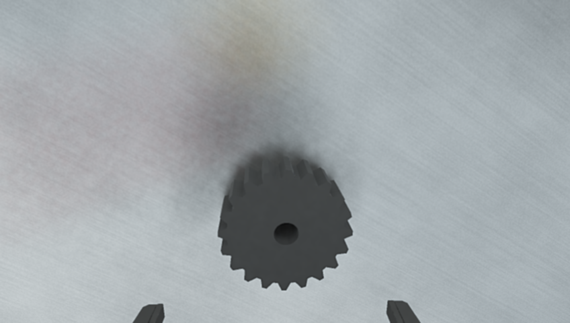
### Report the depth value at the gear seen at 288,241. A rough figure will do.
About 0.14 m.

### Report the depth value at the spot at 478,301. A rough figure will do.
About 0.17 m.

### Report the depth value at the spot at 337,57. A rough figure will do.
About 0.13 m.

